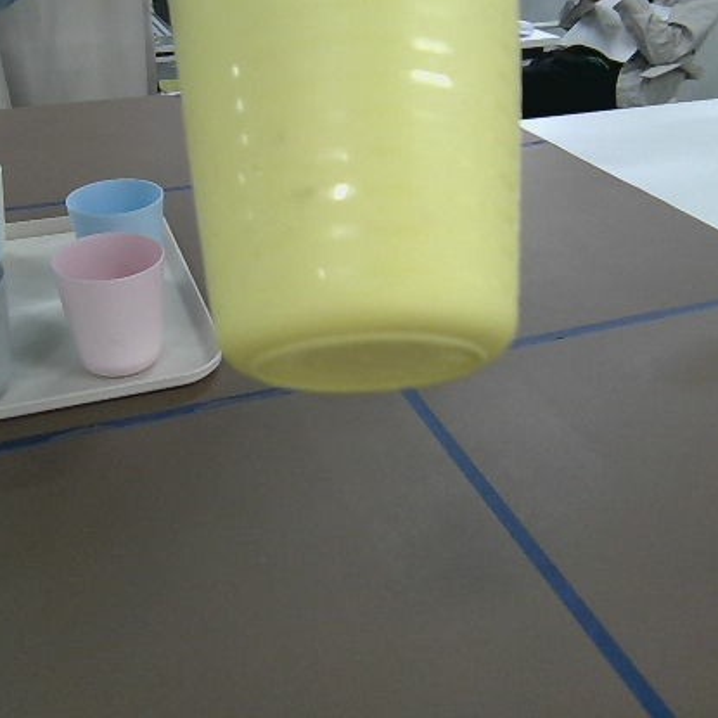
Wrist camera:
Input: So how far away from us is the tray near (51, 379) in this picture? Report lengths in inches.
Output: 22.1 in, roughly.
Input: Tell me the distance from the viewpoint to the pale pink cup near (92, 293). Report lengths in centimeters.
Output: Around 51.9 cm.
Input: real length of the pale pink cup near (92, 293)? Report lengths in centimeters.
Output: I'd guess 10.0 cm.
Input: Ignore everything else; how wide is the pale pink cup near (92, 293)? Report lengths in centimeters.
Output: It's about 6.5 cm across.
